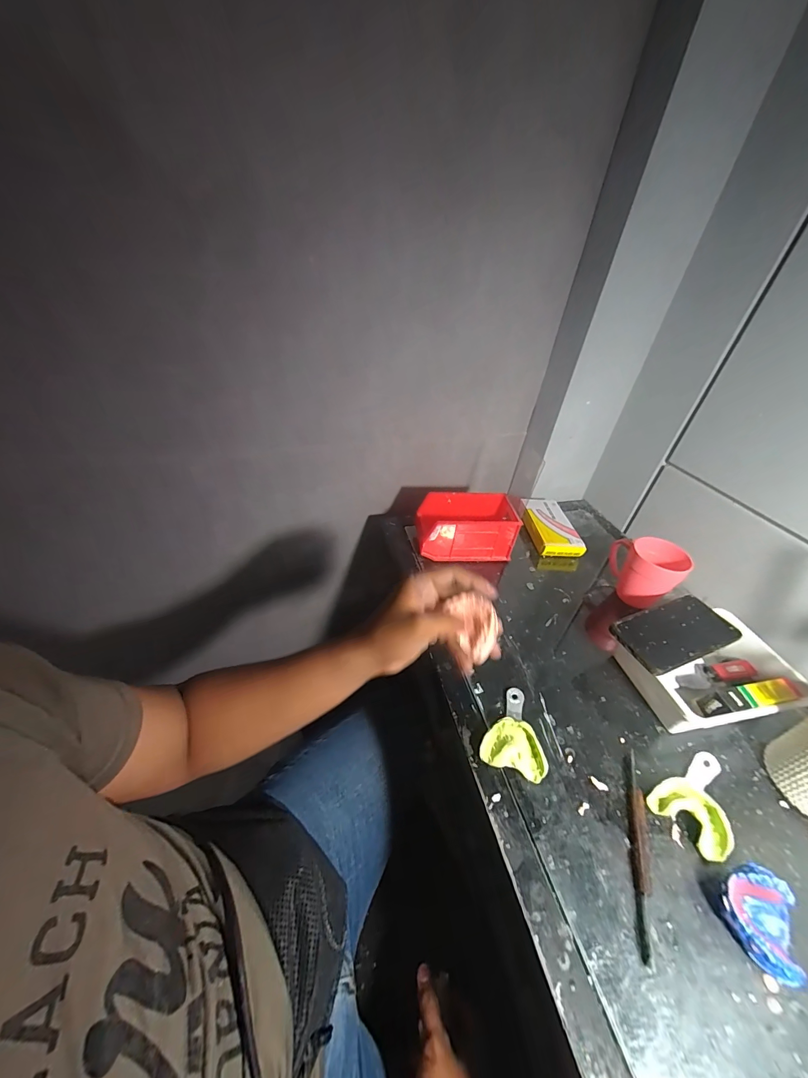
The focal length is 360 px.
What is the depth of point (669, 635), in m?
0.470
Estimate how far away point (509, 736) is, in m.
0.414
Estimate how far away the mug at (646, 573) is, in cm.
58.5
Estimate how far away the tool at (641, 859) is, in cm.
35.4
